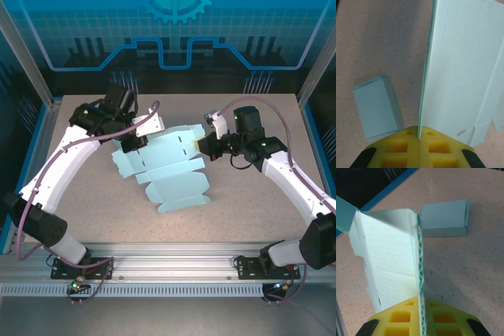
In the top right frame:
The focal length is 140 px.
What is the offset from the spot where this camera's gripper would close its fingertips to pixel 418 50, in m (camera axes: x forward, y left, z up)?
(0.287, 0.002, 0.126)

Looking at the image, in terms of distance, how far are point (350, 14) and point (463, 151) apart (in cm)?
54.0

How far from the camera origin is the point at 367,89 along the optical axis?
371mm

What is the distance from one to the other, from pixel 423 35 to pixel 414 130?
1.111ft

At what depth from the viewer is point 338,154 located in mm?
441

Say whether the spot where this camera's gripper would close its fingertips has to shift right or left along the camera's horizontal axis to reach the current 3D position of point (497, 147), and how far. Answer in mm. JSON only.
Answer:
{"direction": "right", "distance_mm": 179}

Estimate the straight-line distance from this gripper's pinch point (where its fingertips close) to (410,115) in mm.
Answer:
291

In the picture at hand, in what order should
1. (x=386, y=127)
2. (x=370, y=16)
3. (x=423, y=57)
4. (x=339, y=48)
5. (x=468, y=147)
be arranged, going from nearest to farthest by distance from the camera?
(x=468, y=147) < (x=386, y=127) < (x=423, y=57) < (x=370, y=16) < (x=339, y=48)

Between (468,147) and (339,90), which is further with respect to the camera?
(339,90)

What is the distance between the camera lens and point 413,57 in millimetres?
384

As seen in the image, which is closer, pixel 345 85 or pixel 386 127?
pixel 386 127

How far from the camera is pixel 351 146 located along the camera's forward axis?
16.85 inches

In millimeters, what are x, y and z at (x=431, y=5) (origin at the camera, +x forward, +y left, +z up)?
(377, -32, 218)

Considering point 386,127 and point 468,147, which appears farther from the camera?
point 386,127

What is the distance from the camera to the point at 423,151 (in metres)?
0.061

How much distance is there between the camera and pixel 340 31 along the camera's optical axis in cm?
46.3

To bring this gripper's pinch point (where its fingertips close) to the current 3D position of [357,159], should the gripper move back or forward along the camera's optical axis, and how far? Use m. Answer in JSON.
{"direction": "back", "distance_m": 0.038}

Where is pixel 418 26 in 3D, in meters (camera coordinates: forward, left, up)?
(0.384, 0.006, 0.164)

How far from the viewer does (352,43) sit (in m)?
0.446

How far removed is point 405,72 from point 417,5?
0.196 metres

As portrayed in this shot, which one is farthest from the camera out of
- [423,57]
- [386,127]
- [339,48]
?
[339,48]

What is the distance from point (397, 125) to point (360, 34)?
0.312 metres

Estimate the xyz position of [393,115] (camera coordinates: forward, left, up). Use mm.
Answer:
(348, 70, -82)

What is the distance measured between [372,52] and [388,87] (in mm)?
132

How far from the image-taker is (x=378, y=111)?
1.178 ft

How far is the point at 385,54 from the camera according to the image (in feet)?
1.341

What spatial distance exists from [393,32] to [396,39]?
26 millimetres
